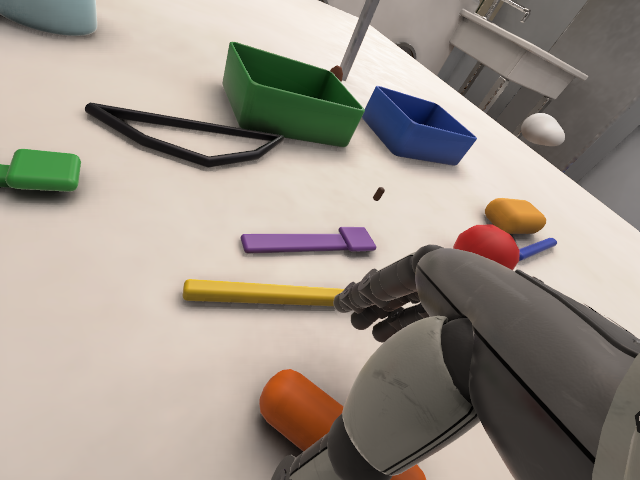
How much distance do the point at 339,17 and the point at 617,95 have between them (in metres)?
2.12

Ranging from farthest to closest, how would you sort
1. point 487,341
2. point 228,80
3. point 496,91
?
point 496,91
point 228,80
point 487,341

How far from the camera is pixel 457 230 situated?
391 mm

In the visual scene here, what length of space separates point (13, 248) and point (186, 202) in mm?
104

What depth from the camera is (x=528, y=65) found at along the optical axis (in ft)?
6.54

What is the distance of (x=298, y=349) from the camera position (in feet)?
0.66

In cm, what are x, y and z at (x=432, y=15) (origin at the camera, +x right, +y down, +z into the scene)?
(75.7, -151.0, 217.2)

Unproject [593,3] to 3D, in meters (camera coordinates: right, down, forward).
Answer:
(1.930, -1.669, 2.280)

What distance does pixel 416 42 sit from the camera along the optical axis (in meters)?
2.27

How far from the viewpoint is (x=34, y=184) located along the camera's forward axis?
0.20 metres

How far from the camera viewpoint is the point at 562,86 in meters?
2.25

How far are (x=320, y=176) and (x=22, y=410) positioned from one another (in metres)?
0.29

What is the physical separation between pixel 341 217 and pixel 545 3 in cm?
386.8

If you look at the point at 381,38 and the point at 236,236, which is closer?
the point at 236,236

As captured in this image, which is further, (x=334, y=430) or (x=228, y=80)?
(x=228, y=80)

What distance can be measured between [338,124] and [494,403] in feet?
1.26

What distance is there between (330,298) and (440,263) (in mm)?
137

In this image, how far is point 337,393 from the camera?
0.19 metres

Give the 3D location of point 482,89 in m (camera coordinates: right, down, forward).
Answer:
(1.714, -1.587, 3.406)

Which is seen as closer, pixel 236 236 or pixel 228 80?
pixel 236 236

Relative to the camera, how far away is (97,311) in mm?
172

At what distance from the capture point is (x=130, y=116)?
0.29 m

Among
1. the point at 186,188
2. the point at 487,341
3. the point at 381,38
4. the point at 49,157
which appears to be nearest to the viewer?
the point at 487,341
